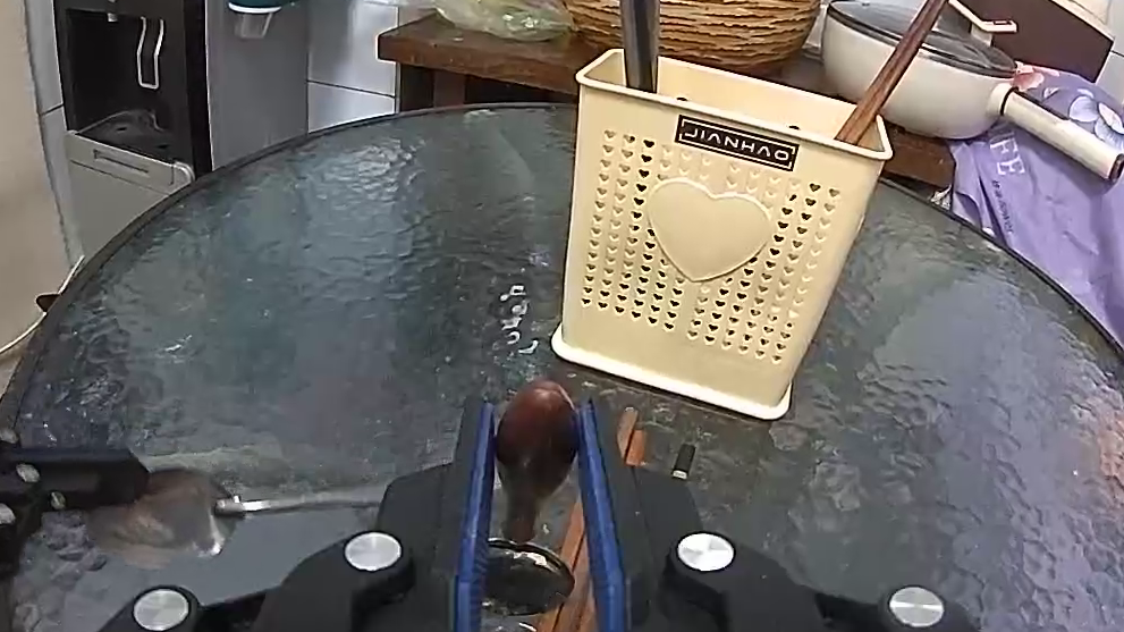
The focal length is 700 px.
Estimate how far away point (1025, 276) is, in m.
0.519
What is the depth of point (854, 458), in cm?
32.7
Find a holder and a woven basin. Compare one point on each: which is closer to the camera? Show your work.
Holder: pixel (718, 203), depth ≈ 30.6 cm
Woven basin: pixel (732, 14), depth ≈ 83.2 cm
Comparison: 30.6 < 83.2
Closer to the camera: holder
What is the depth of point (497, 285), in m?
0.441
